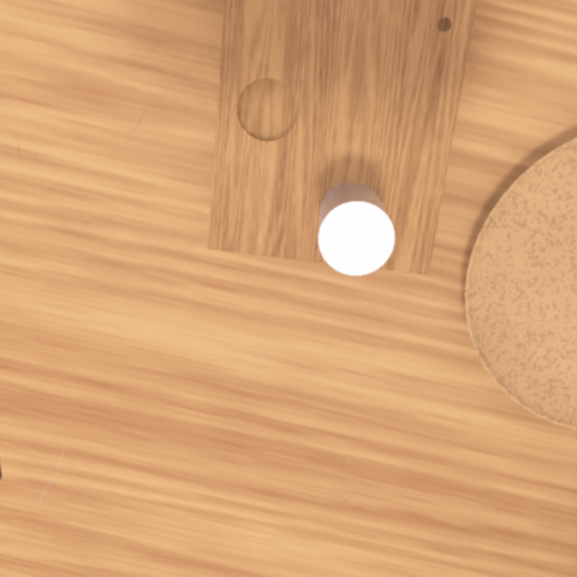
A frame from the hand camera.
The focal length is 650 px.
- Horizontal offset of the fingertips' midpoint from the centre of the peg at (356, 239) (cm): 1.9
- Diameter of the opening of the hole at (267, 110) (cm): 3.1
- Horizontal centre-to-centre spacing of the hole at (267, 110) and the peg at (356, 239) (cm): 6.9
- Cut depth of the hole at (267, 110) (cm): 0.6
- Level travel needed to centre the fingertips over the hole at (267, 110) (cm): 5.4
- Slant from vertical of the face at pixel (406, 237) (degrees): 90
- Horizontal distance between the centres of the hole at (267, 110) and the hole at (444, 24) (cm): 9.4
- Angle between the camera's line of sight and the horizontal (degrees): 72
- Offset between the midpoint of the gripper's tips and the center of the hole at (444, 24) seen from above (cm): 10.5
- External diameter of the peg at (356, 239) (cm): 3.3
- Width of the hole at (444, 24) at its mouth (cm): 0.7
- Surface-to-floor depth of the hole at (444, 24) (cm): 0.4
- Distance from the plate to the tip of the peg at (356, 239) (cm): 5.8
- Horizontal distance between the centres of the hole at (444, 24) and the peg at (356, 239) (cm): 10.1
